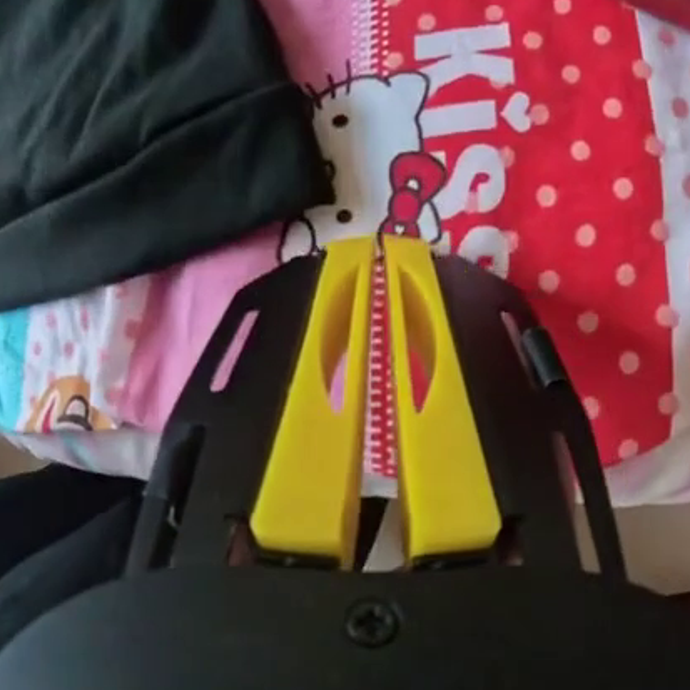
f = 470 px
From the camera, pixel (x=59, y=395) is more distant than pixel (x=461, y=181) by 0.061 metres.
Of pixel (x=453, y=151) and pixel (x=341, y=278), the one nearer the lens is pixel (x=341, y=278).
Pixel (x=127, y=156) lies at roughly 0.198 metres from the camera.
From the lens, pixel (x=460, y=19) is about 0.148 metres away.
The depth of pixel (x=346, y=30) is 0.166 metres.
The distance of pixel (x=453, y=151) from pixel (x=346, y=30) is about 0.073 metres.
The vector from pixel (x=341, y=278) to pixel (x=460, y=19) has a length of 0.127 metres.
